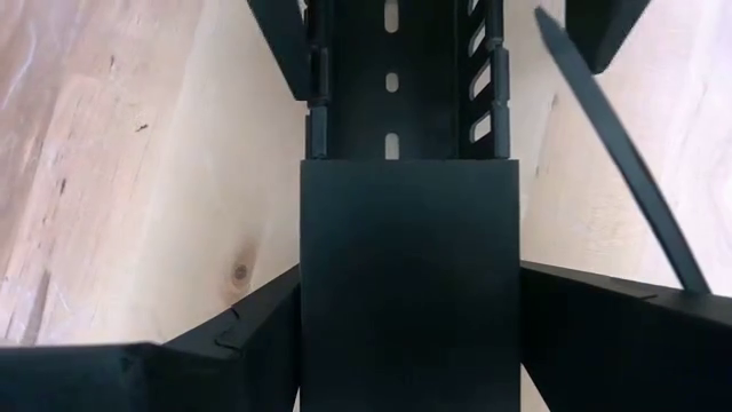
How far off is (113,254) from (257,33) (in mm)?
96

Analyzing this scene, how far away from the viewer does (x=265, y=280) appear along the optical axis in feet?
0.43

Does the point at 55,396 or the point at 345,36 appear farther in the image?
the point at 345,36

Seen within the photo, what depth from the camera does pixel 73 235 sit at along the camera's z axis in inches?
5.26

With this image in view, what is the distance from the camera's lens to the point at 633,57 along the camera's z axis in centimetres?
13.5

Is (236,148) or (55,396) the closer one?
(55,396)

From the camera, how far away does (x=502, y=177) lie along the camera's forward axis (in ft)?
0.28

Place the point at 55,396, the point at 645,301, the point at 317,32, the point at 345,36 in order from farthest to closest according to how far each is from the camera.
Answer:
1. the point at 345,36
2. the point at 317,32
3. the point at 645,301
4. the point at 55,396

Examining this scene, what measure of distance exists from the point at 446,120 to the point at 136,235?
0.12m

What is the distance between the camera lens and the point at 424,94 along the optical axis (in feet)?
0.40

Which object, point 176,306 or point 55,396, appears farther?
point 176,306

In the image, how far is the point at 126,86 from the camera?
5.35 inches

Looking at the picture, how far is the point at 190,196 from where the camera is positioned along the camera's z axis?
0.439ft

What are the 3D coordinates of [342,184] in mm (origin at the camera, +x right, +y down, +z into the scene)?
(-6, -5, 84)

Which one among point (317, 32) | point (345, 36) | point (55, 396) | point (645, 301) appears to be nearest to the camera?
point (55, 396)

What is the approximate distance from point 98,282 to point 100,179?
37 millimetres

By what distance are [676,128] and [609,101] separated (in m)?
0.03

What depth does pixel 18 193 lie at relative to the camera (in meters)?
0.13

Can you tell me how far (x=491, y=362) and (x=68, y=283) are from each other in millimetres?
145

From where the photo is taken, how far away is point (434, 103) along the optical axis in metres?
0.12

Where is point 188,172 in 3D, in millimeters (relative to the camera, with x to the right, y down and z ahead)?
(-65, -13, 134)

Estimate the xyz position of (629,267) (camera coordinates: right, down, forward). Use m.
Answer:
(0.094, 0.021, 0.132)

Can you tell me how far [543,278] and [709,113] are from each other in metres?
0.11
